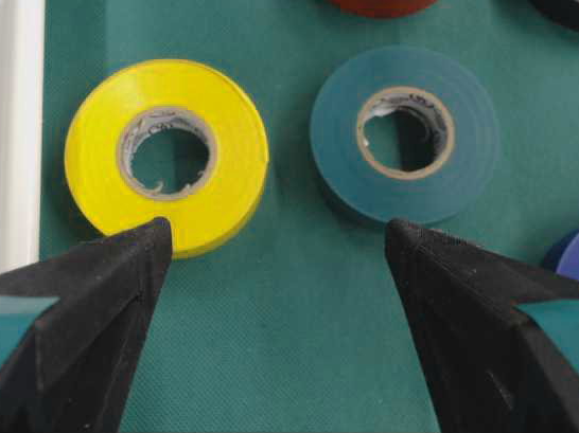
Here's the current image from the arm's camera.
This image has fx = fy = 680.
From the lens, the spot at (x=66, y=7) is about 11 in away.
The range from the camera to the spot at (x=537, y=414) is 3 in.
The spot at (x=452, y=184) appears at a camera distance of 10 in.
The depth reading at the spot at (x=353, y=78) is 10 in.
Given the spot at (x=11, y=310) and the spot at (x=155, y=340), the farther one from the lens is the spot at (x=155, y=340).
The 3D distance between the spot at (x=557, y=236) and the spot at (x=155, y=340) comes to 6 in.
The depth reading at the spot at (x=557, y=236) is 10 in.
